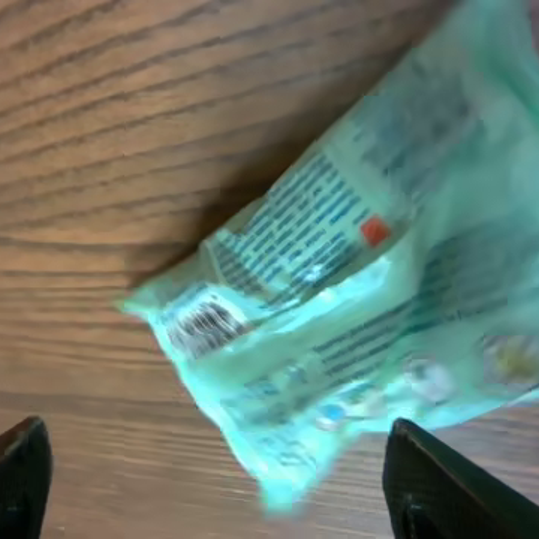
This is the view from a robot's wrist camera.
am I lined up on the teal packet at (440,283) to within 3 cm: No.
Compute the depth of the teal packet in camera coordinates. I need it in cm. 11.8 cm.
